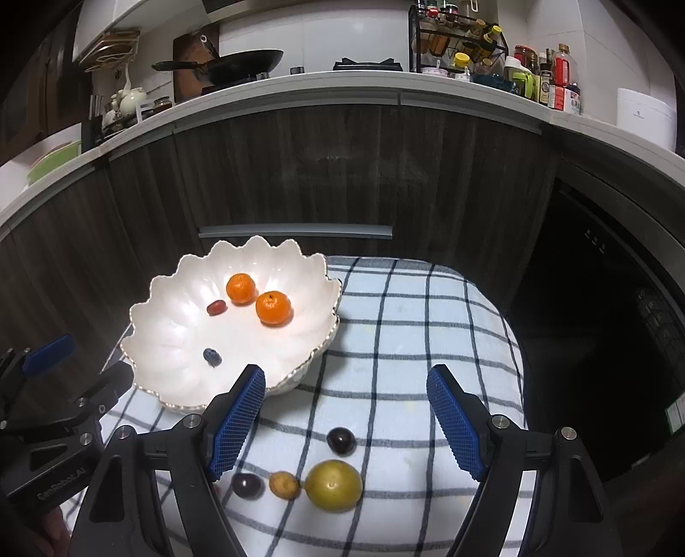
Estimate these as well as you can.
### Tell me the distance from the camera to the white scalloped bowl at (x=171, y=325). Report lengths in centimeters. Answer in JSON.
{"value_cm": 31.8}

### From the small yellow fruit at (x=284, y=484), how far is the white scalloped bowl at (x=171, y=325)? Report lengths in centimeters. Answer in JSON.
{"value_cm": 27.0}

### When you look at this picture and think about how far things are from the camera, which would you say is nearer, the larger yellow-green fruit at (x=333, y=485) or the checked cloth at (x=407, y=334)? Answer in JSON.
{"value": "larger yellow-green fruit"}

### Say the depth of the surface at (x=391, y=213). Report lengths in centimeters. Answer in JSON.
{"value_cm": 62.8}

